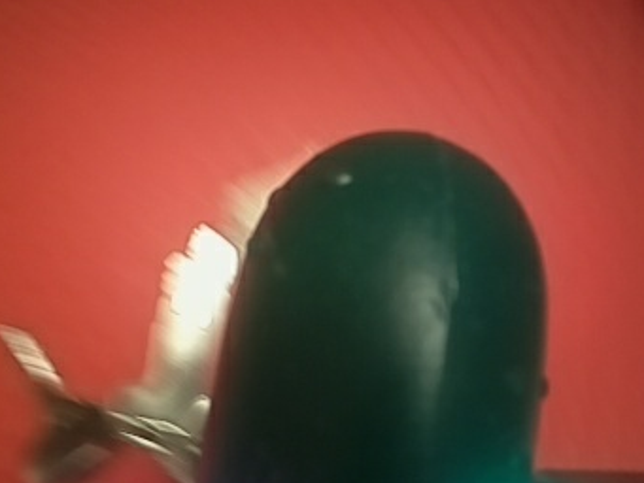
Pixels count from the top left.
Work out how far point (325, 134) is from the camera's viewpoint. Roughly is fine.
Roughly 0.19 m from the viewpoint.
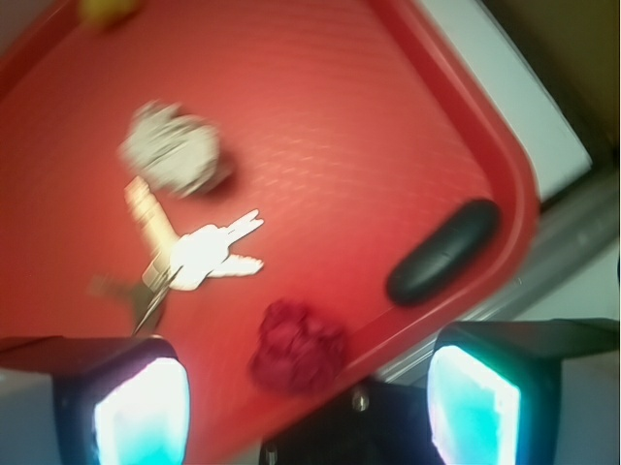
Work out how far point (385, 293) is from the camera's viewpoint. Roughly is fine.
Roughly 0.18 m from the viewpoint.
